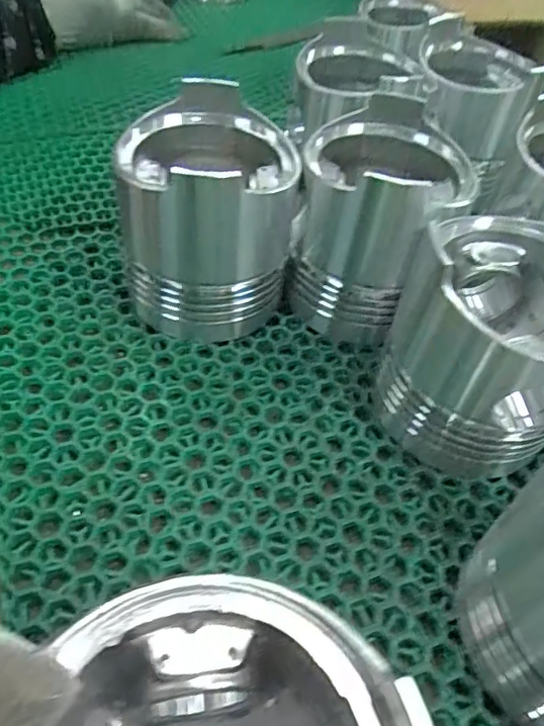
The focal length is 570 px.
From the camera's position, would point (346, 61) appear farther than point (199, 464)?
Yes

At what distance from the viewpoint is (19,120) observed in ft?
1.349

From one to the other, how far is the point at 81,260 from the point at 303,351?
0.458ft

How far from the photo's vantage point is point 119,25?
510 mm

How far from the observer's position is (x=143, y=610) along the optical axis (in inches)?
5.14

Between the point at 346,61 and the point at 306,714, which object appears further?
the point at 346,61

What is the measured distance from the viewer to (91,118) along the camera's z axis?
16.49 inches

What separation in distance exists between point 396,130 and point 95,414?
0.206 m

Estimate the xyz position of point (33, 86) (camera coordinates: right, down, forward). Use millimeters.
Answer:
(-190, -221, 453)

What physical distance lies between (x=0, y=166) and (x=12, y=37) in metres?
0.130

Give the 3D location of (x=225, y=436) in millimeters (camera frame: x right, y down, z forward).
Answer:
(-21, 34, 259)

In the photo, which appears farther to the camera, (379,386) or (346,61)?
(346,61)

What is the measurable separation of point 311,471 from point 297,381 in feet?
0.168

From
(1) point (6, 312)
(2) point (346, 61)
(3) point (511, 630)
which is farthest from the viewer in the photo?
(2) point (346, 61)

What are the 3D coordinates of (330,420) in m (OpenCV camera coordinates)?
(0.028, 0.027, 0.269)

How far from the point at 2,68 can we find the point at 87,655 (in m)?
0.457

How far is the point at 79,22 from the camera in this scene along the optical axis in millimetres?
482

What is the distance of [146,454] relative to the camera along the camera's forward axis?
25.0cm

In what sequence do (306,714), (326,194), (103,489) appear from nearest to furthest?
(306,714) → (103,489) → (326,194)

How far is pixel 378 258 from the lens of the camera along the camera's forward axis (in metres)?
0.272

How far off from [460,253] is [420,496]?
0.352 ft

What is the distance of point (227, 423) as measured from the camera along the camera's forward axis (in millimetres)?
264

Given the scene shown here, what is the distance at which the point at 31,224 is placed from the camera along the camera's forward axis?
0.344 m
